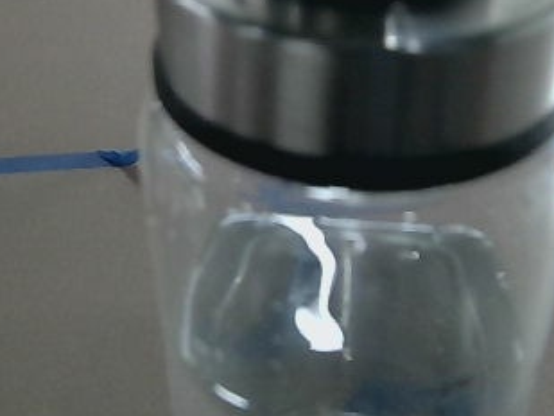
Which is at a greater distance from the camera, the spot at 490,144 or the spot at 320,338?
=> The spot at 320,338
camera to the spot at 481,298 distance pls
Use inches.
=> 5.9 inches
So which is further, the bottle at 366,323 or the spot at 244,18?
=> The bottle at 366,323
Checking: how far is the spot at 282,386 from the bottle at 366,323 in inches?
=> 0.7 inches
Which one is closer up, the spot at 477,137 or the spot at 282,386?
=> The spot at 477,137
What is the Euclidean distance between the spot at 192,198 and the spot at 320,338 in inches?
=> 1.1 inches
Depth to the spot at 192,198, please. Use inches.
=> 5.1 inches
